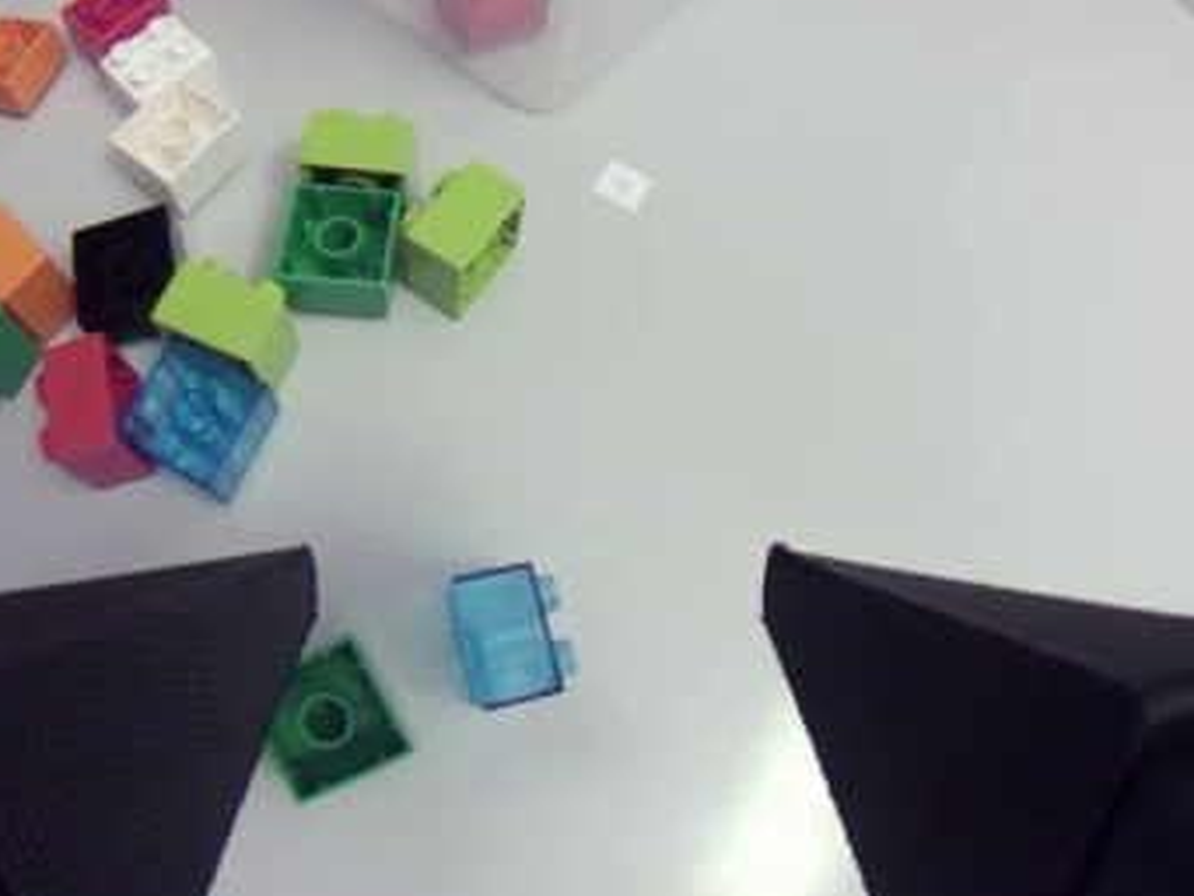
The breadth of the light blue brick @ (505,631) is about two centimetres.
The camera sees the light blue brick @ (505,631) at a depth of seventeen centimetres.
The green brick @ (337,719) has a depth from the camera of seventeen centimetres.
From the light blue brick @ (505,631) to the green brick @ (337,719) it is five centimetres.
